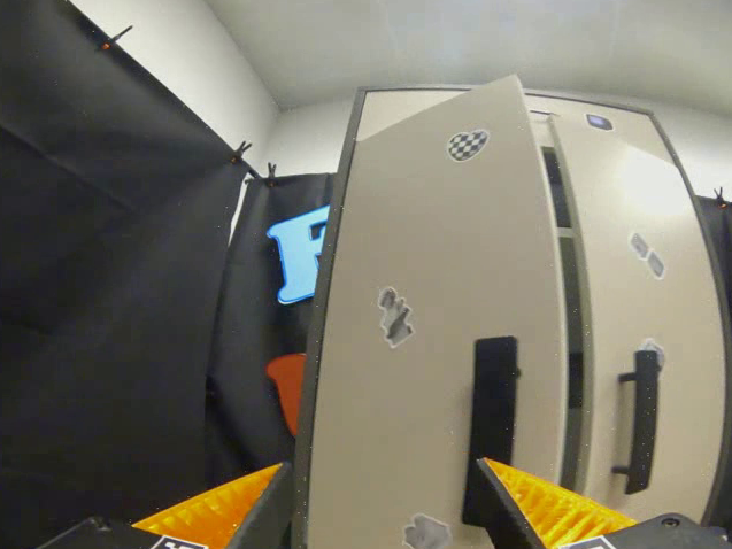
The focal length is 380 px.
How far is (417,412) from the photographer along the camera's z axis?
0.309 meters

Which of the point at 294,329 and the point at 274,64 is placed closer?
the point at 294,329

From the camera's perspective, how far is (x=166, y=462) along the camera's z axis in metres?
0.773

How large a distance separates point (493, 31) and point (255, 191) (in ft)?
4.575

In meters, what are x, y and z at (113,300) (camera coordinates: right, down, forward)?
(-0.582, 0.052, 0.706)

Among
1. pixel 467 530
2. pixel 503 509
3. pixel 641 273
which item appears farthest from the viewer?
pixel 641 273

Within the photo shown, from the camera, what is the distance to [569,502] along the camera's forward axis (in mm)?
88

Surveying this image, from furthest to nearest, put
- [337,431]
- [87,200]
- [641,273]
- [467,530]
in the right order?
[87,200] > [337,431] > [641,273] > [467,530]

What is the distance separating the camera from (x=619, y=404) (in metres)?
0.240

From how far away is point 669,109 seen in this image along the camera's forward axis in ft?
4.418

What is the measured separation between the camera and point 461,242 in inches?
13.55

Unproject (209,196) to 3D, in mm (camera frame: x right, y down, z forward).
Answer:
(-485, -279, 1061)

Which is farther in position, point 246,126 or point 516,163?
point 246,126

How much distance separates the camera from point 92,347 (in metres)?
0.634

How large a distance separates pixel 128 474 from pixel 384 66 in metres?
2.184

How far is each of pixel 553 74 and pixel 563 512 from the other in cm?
212.1

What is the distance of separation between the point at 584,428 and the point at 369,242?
0.304 meters

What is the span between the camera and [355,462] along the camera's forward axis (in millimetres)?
323

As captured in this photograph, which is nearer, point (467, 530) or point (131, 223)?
point (467, 530)

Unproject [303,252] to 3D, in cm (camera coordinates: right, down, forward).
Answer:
(-19.7, -8.2, 116.4)

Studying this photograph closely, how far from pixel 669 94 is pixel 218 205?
2.356 metres

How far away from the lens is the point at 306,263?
1.149 metres

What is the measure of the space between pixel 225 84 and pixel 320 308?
5.654 feet
